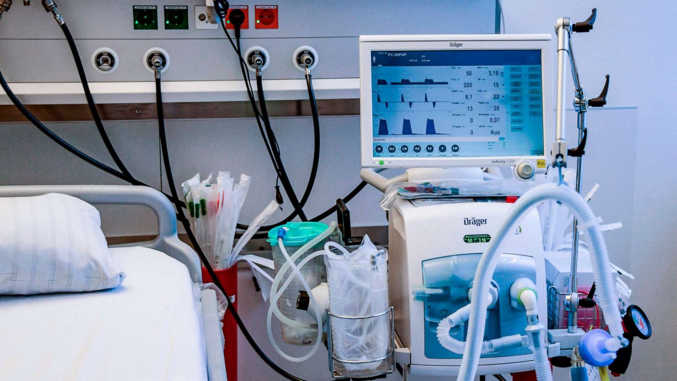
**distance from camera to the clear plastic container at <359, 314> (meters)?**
The depth is 1.422 m.

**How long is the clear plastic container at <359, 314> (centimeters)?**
27.0 cm or so.

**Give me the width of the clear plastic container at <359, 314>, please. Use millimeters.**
That'd be about 132 mm.

